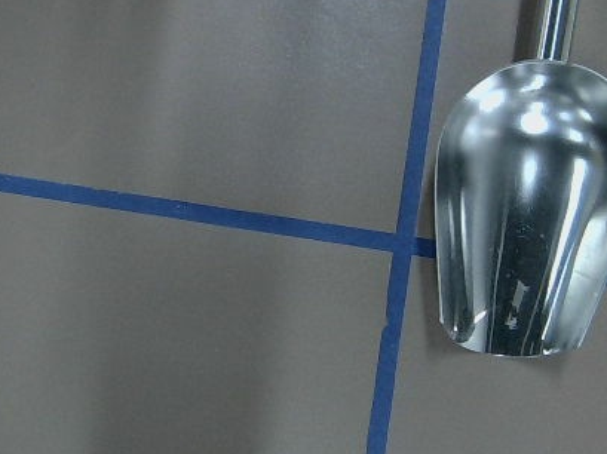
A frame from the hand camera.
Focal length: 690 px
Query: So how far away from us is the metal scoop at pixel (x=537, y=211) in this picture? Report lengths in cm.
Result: approximately 33.7 cm
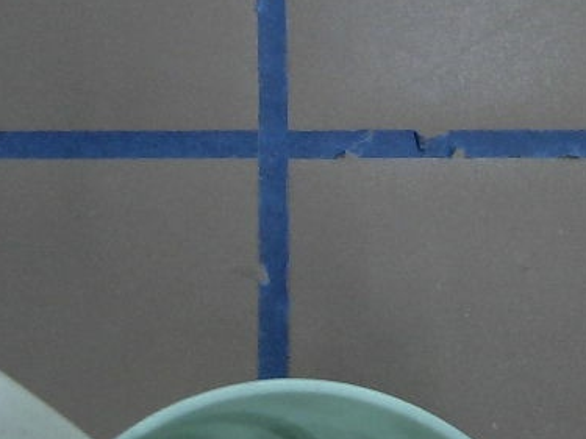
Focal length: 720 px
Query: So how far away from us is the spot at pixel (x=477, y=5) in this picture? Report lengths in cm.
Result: approximately 25.5 cm
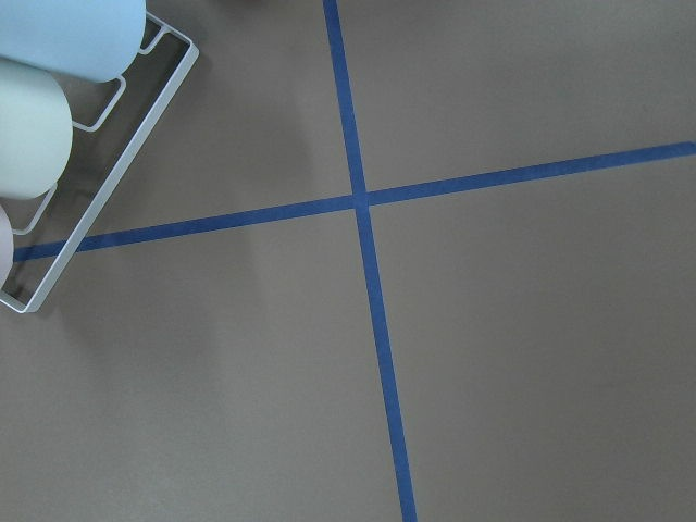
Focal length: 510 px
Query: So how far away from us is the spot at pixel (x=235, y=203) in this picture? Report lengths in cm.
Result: approximately 36.1 cm
